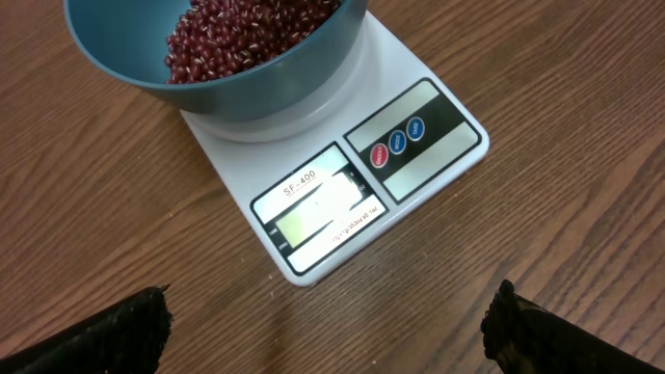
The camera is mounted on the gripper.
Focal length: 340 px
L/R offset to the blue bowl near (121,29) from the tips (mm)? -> left: 126mm
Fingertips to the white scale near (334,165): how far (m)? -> 0.124m
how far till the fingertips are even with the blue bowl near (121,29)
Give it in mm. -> 148mm
